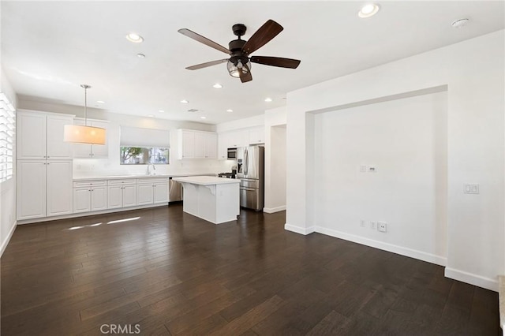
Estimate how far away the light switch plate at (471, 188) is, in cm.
259.2
